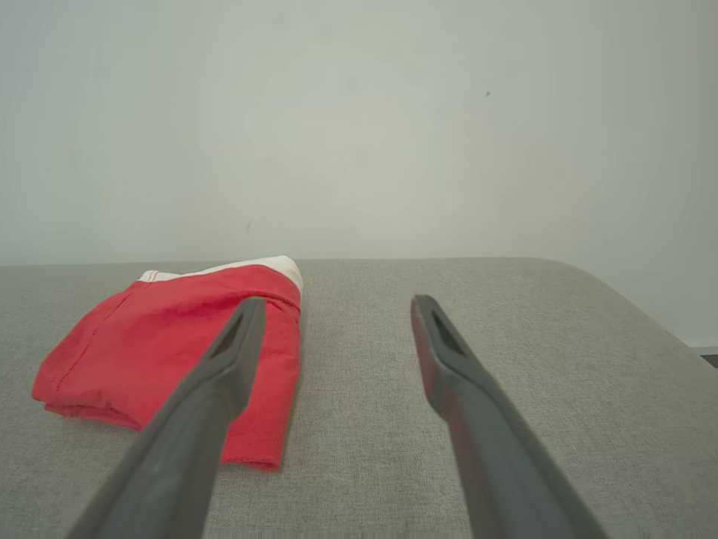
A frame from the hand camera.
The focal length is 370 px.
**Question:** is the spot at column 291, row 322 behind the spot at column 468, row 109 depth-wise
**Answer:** no

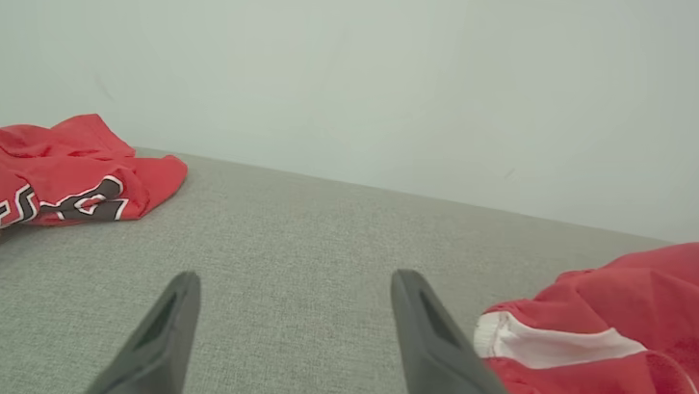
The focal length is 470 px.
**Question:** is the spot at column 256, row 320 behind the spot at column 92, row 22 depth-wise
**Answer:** no

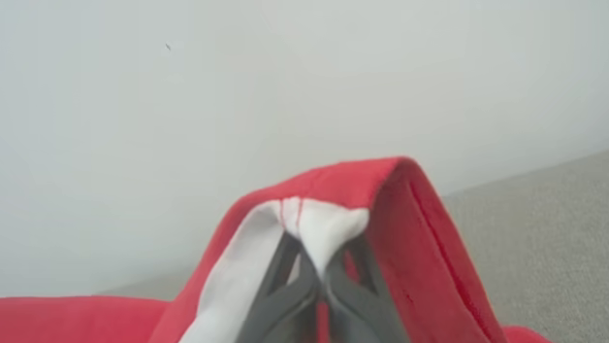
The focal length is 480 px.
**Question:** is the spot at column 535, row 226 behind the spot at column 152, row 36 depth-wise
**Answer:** no

